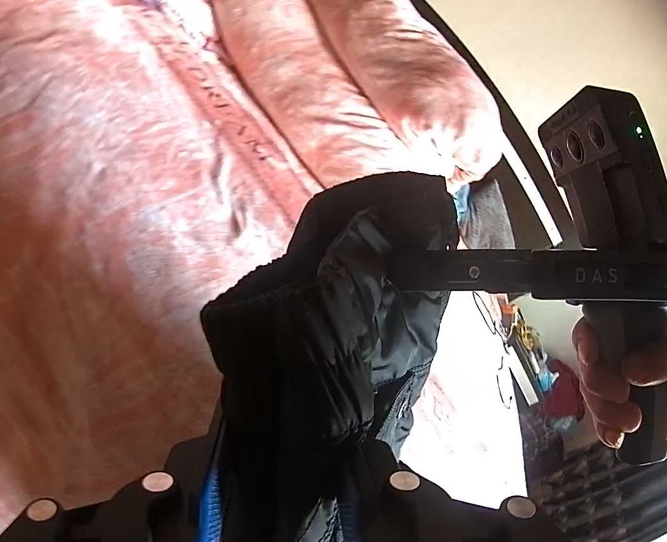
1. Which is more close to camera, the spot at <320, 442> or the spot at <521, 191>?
Between the spot at <320, 442> and the spot at <521, 191>, the one more in the foreground is the spot at <320, 442>.
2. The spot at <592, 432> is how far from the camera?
The spot at <592, 432> lies at roughly 233 cm from the camera.
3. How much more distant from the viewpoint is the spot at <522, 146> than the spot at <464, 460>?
With the spot at <464, 460> set to zero depth, the spot at <522, 146> sits at 112 cm.
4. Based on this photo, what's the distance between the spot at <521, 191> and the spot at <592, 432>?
The actual distance between the spot at <521, 191> and the spot at <592, 432> is close to 195 cm.
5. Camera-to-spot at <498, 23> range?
Judging by eye, the spot at <498, 23> is 151 cm from the camera.
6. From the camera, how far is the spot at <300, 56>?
The range from the camera to the spot at <300, 56> is 63 cm.
